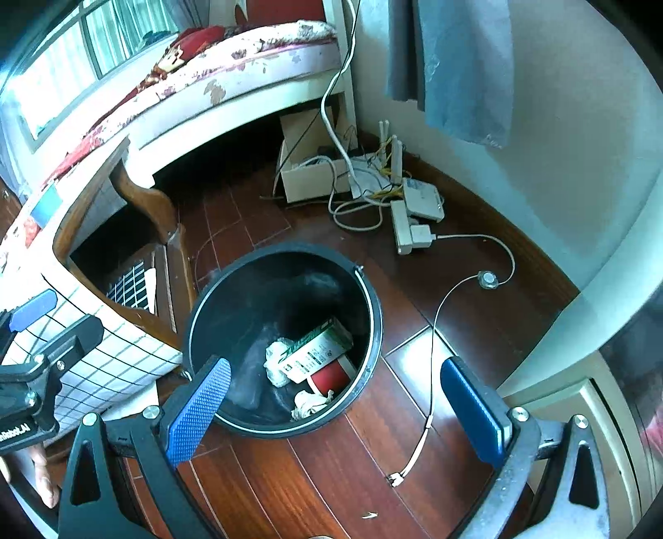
Has the black bin located at x=376, y=332 got more than 0.5 metres of space between it and the camera? Reply YES or NO.
NO

Has the carton located at x=315, y=352 got more than 0.6 metres of space between it and the camera? Reply YES or NO.
NO

Has the surface at x=267, y=356 got more than 1 metre of space between it and the camera? Reply YES or NO.
NO

Has the surface at x=482, y=422 got more than 0.1 metres of space between it and the camera? Reply YES or NO.
NO

Has the surface at x=387, y=355 got more than 0.7 metres of space between it and the camera? Reply YES or NO.
NO

Has the surface at x=380, y=209 got more than 1 metre of space between it and the camera? Reply YES or NO.
NO

